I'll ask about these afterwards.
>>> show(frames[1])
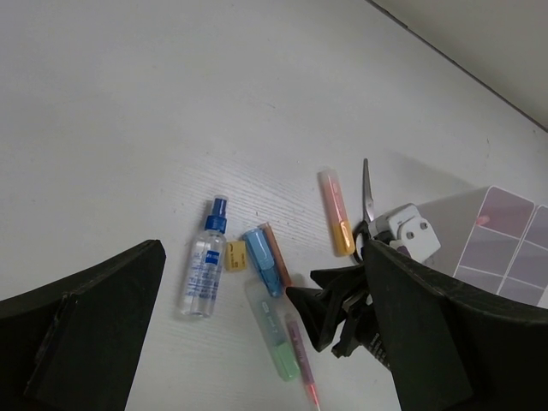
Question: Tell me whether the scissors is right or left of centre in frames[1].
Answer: right

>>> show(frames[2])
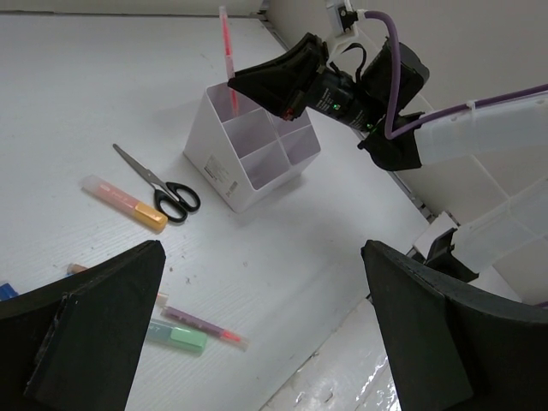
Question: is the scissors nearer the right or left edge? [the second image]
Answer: left

